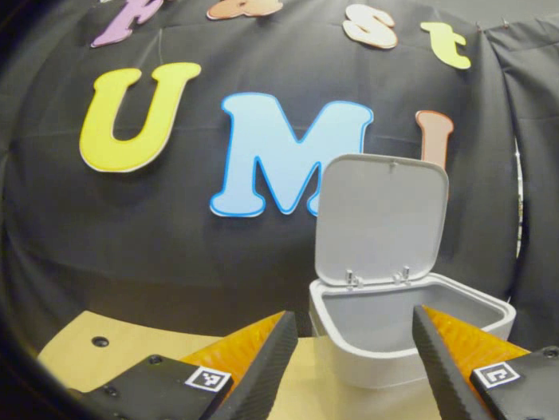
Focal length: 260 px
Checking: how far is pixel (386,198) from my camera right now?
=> approximately 346 mm
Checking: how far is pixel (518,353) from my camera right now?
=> approximately 53 mm
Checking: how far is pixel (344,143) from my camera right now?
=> approximately 634 mm
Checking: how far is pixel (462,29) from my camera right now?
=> approximately 728 mm
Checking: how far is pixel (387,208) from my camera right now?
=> approximately 348 mm
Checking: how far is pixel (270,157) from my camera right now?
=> approximately 613 mm
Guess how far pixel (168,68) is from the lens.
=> approximately 540 mm
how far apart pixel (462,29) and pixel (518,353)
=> approximately 1528 mm
